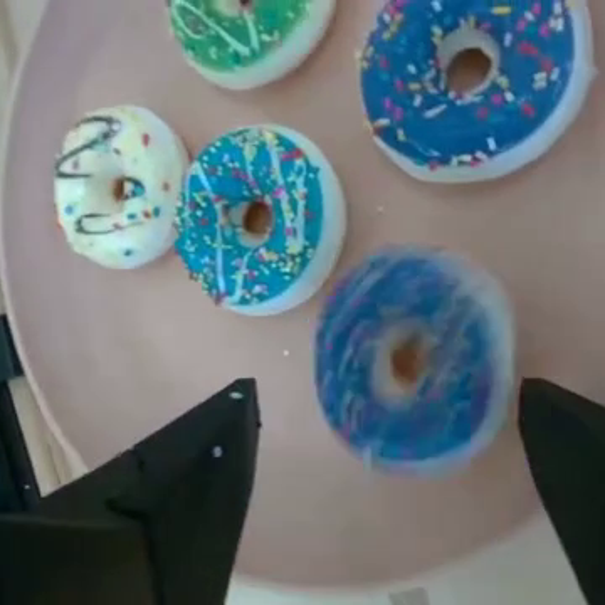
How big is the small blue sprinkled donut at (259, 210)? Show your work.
Actual size ≈ 4.6 cm
Edges: (260, 126), (260, 315)
Apparent size = 315 - 126 = 189 px
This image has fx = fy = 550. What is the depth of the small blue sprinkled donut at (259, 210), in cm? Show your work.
Distance = focal length × actual size / apparent size = 550 × 4.6 / 189 = 13.4 cm
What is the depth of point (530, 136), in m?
0.109
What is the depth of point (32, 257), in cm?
17.7
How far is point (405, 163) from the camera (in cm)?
12.1
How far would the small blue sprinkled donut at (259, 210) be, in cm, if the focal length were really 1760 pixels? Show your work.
Distance = focal length × actual size / apparent size = 1760 × 4.6 / 189 = 42.8 cm
